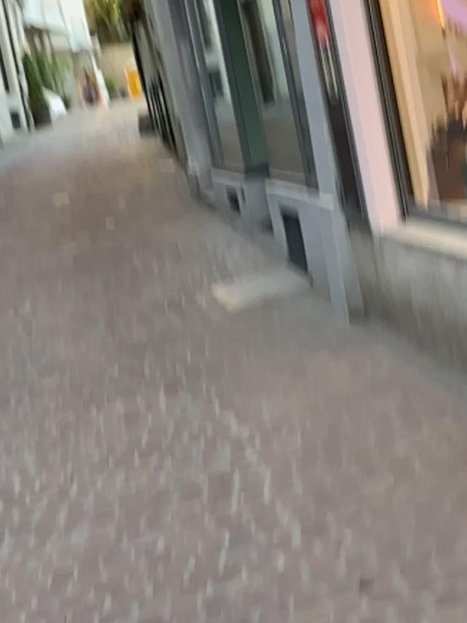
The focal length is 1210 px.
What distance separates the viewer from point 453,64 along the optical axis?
4.53 m

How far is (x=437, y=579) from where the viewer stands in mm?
3182

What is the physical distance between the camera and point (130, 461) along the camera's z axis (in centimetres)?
476

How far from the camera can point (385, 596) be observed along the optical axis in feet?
10.4

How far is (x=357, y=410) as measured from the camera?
15.3ft

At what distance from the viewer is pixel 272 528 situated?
3779 millimetres

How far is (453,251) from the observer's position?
4.51m
